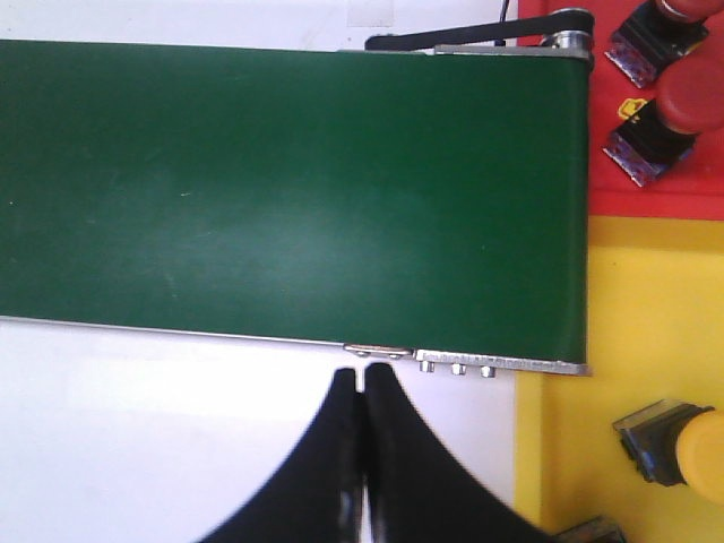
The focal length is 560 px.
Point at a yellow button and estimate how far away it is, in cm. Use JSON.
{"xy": [699, 444], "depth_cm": 23.4}
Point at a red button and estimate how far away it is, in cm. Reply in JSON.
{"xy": [690, 89], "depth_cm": 26.2}
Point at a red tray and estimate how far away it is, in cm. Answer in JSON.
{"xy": [690, 192], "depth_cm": 32.5}
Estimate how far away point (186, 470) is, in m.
0.324
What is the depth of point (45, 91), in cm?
29.8
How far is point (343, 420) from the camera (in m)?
0.089
